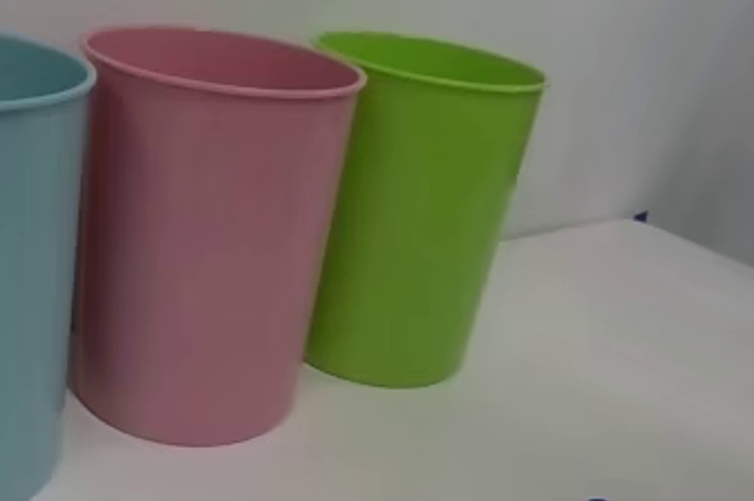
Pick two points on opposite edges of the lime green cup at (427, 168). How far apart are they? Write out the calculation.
True span ≈ 26.5 cm
Edge pixels: (421, 386), (431, 38)
Span in pixels = √((431 − 421)² + (386 − 38)²) = 348 px
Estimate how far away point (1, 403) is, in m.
0.43
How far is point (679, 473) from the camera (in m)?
0.57
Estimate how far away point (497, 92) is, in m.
0.56
